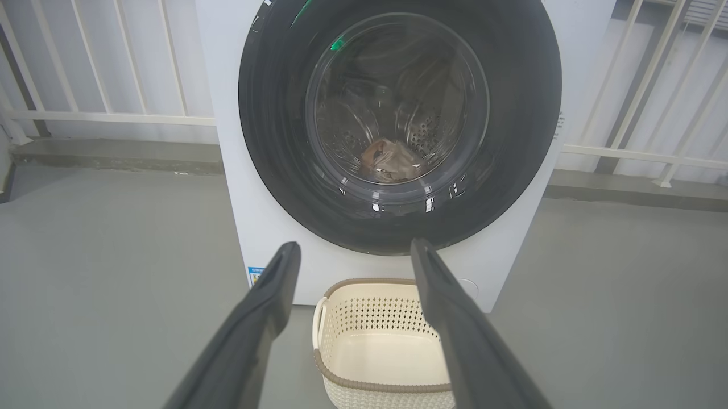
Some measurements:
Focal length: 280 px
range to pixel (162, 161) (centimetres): 119.4
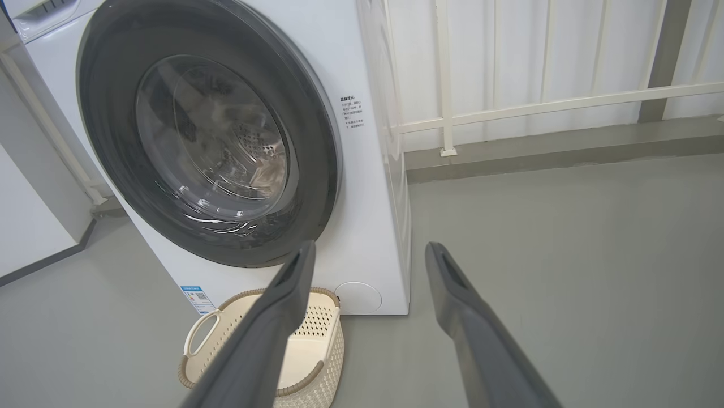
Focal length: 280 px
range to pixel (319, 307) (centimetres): 57.7
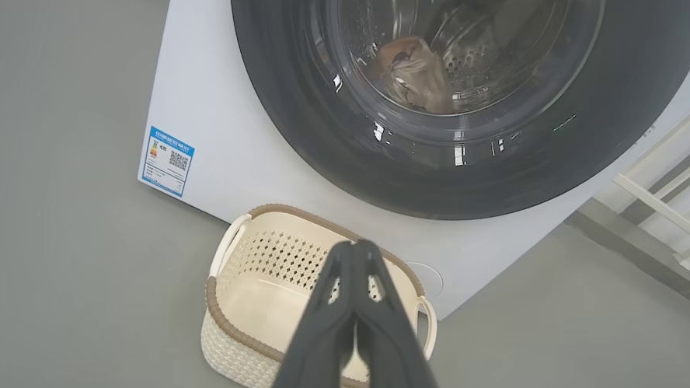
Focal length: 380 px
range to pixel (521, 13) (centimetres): 41.5
